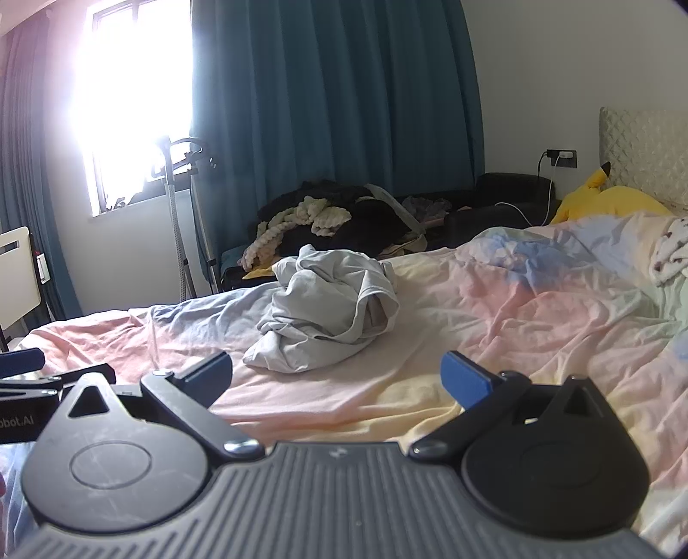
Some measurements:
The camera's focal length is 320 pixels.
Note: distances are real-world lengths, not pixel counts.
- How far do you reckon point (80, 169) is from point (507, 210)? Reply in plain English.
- Best guess: 7.2 feet.
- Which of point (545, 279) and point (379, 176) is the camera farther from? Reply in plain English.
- My answer is point (379, 176).
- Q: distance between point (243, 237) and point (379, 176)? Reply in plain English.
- Just about 2.6 feet.
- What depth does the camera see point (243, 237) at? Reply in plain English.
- 5.2 feet from the camera.
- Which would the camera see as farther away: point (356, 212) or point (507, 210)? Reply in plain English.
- Point (356, 212), I'd say.
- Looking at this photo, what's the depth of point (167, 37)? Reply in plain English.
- Maybe 4.1 feet.
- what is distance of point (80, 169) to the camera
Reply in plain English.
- Estimated at 4.3 feet.
